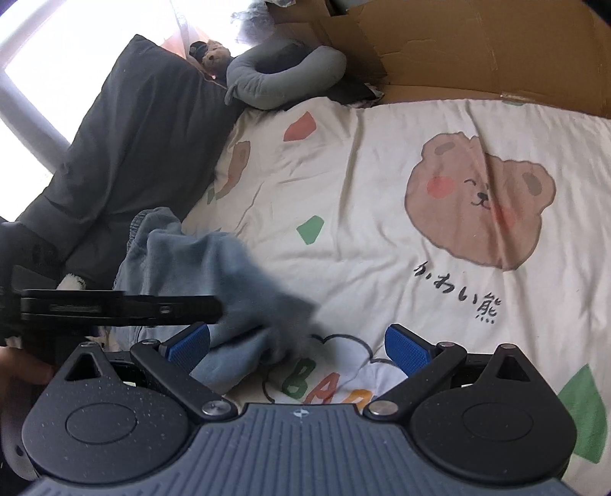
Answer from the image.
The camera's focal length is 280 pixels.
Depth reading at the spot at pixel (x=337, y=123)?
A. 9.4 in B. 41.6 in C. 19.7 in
C
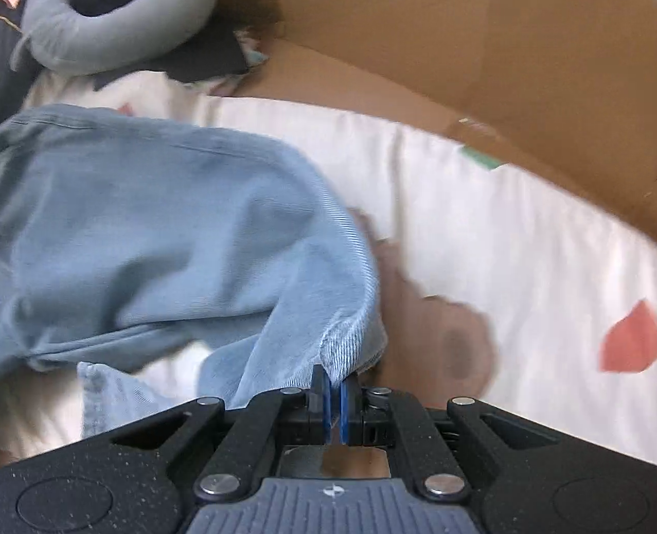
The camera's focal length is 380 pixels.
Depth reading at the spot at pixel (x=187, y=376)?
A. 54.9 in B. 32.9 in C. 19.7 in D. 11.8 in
D
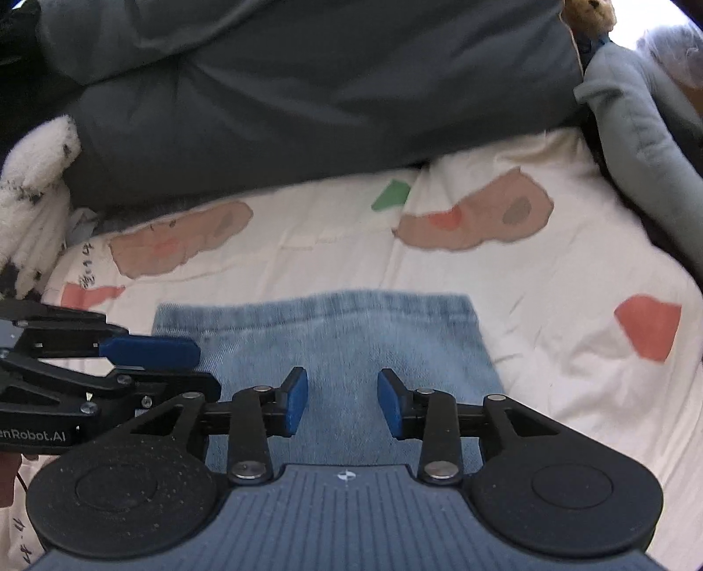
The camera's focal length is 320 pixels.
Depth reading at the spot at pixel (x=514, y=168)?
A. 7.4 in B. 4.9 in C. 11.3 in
C
